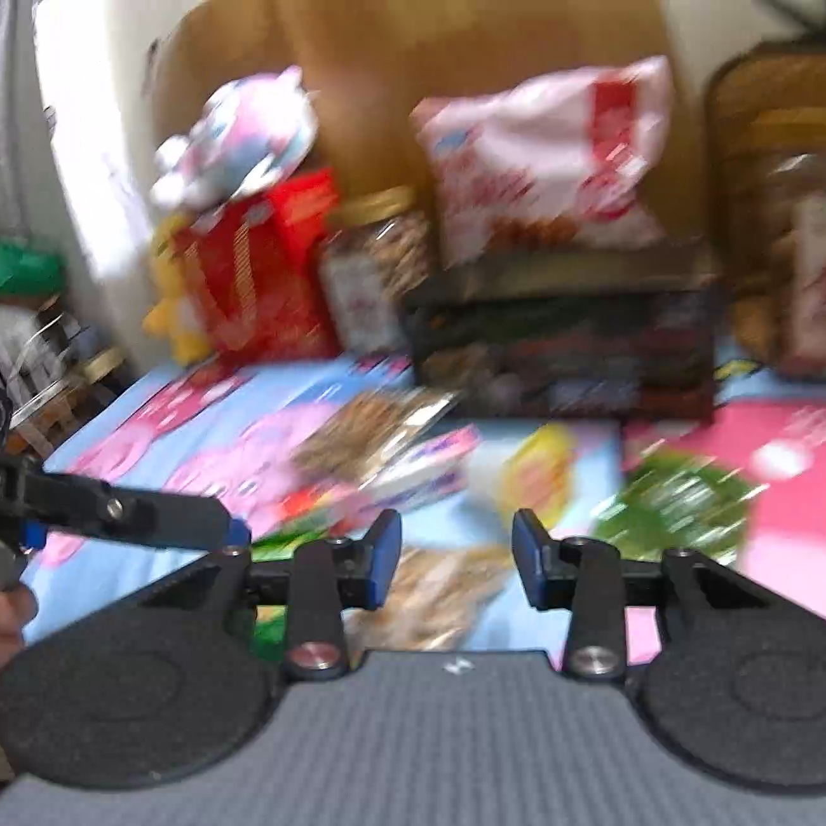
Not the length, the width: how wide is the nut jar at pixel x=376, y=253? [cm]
Approximately 10.7cm.
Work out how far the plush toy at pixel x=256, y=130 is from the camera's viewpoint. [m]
Approximately 0.403m.
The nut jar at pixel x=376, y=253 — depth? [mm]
Approximately 403mm.
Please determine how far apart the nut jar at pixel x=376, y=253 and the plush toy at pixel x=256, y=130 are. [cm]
Approximately 20.7cm.
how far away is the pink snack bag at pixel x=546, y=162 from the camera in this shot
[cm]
Approximately 35.0cm.
